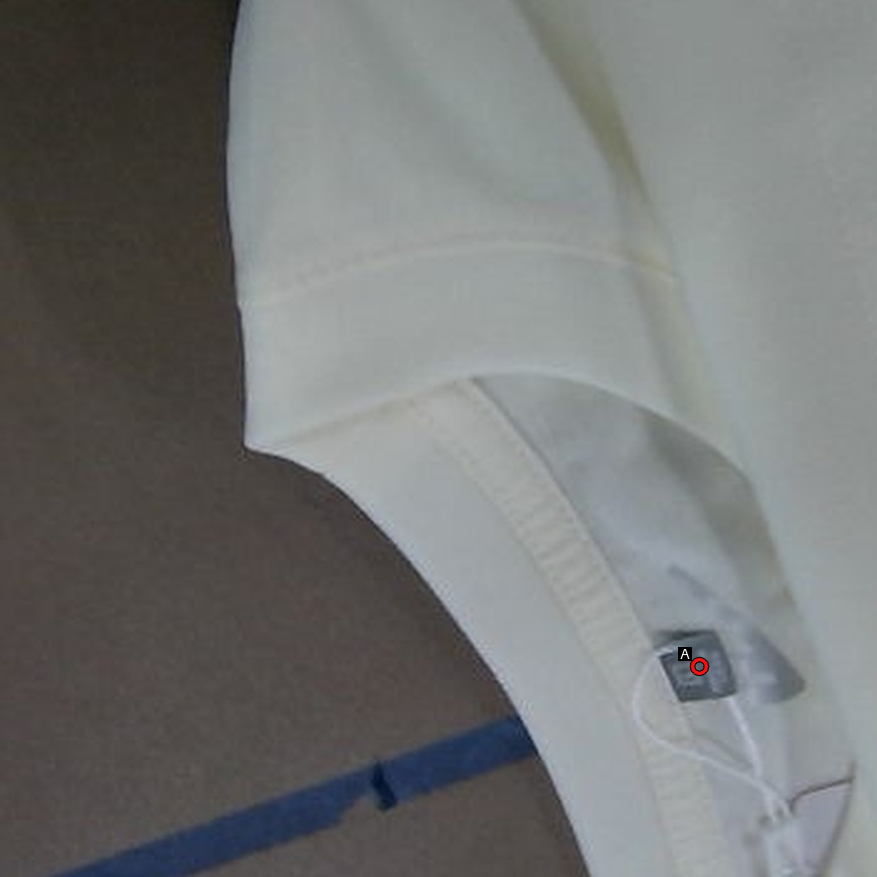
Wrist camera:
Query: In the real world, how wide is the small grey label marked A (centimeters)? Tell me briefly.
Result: The estimated width of the small grey label marked A is 1.2 centimeters.
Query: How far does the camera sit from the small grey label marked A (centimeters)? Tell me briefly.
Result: The camera is separated from the small grey label marked A by 22.8 centimeters.
